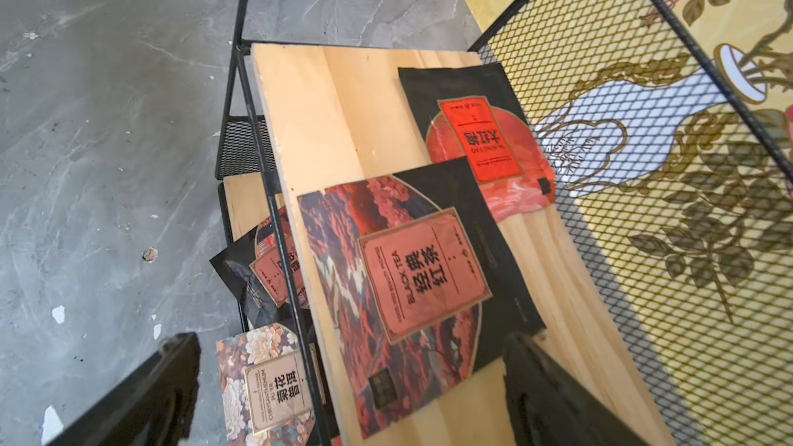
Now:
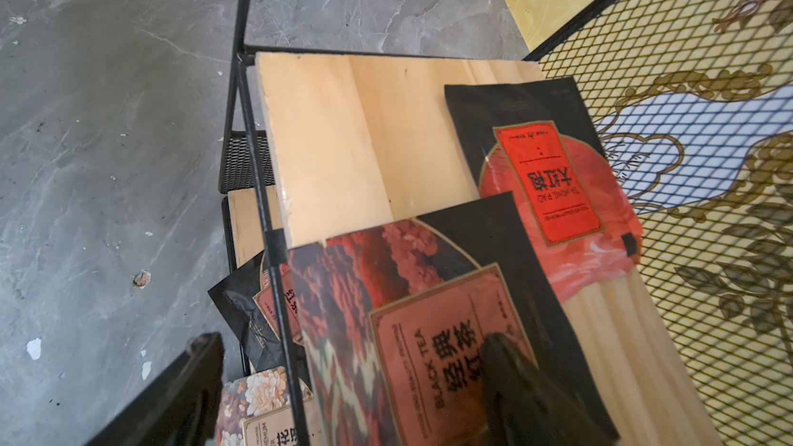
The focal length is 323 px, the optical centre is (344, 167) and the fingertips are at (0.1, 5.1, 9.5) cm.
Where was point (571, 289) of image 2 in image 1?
[497, 216]
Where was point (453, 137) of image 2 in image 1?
[406, 109]
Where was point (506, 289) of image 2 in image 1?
[461, 225]
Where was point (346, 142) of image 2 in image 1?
[323, 109]
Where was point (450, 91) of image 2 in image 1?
[402, 72]
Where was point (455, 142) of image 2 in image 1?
[408, 112]
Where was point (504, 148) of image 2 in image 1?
[446, 115]
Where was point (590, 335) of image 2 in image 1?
[517, 253]
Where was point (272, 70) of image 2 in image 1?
[265, 57]
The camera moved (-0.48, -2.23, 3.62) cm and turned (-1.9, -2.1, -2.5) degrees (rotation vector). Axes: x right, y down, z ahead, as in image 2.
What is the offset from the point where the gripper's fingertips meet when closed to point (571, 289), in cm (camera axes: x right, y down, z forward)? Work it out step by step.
In image 1: (497, 216)
Lens distortion: small
Without the rotation = (497, 216) rotated by (1.9, 2.1, 2.5) degrees = (509, 213)
Shift in y = 213 - 289 = -76 px
Pixels from centre = 213 - 167 = 46 px
Depth = (focal length * move down - pixels from centre * move ahead) / shift = (323 * (-2.23) - 46 * 3.62) / (-76) = (-720.29 - 166.52) / (-76) = -886.81 / (-76) = 11.7 cm
Right of the camera ≈ 8.2 cm
Down from the camera ≈ 4.1 cm
Offset = (right, down, depth) - fingertips = (8.2, 4.1, 11.7) - (0.1, 5.1, 9.5) = (8.1, -1.0, 2.2) cm
Between the fingers? no
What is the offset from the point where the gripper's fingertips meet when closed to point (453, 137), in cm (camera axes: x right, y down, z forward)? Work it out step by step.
In image 1: (406, 109)
Lens distortion: small
Without the rotation = (406, 109) rotated by (1.9, 2.1, 2.5) degrees = (422, 100)
Shift in y = 100 - 137 = -37 px
Pixels from centre = 100 - 167 = -67 px
Depth = (focal length * move down - pixels from centre * move ahead) / shift = (323 * (-2.23) - (-67) * 3.62) / (-37) = (-720.29 - (-242.54)) / (-37) = -477.75 / (-37) = 12.9 cm
Right of the camera = (x - centre x) * depth / focal length = (453 - 344) * 12.9 / 323 = 4.4 cm
Down from the camera = (y - centre y) * depth / focal length = (137 - 167) * 12.9 / 323 = -1.2 cm
Offset = (right, down, depth) - fingertips = (4.4, -1.2, 12.9) - (0.1, 5.1, 9.5) = (4.3, -6.3, 3.4) cm
Between the fingers? no
